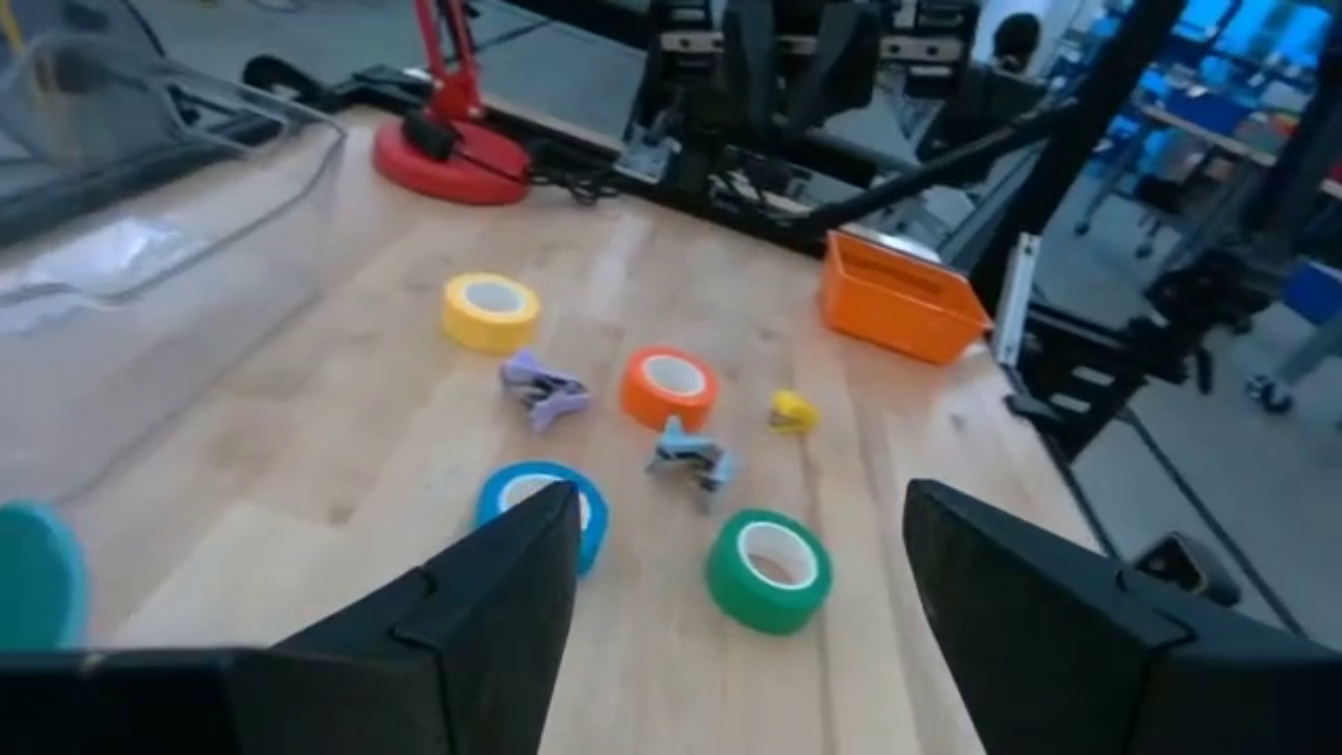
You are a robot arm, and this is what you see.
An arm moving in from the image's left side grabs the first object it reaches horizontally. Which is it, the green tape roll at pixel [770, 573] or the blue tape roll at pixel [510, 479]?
The blue tape roll.

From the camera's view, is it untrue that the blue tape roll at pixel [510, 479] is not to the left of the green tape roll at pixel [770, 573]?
Yes.

